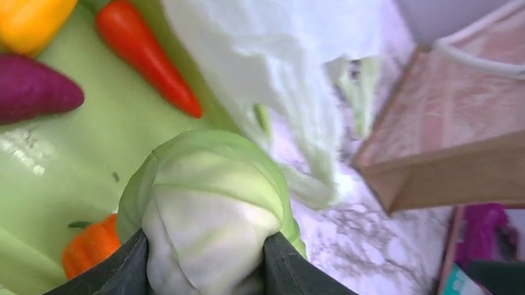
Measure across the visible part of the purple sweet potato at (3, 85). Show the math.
Real span ≈ 5.2 cm
Endpoints: (3, 54), (3, 124)
Apparent span = 124 − 54 = 70 px
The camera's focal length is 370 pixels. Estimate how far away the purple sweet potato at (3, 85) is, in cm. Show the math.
Distance = focal length × real span / apparent span = 370 × 5.2 / 70 = 27.5 cm
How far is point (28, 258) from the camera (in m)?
0.319
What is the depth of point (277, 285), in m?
0.094
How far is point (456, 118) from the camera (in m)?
0.502
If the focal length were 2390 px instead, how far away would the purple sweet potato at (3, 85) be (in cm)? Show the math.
Distance = focal length × real span / apparent span = 2390 × 5.2 / 70 = 177.5 cm
